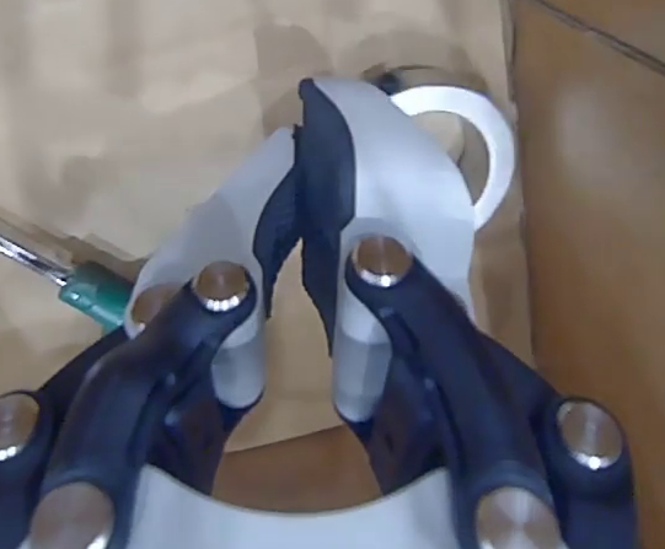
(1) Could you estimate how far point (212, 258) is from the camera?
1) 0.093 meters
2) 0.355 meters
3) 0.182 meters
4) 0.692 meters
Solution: 1
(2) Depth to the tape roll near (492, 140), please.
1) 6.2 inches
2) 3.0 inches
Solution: 1
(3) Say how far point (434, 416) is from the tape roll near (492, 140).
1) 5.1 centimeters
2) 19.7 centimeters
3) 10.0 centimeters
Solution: 3
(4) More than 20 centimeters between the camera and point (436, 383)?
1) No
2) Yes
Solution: 1
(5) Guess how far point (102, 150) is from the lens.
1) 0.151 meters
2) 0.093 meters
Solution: 1
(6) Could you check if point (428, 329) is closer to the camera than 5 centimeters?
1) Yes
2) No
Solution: 2
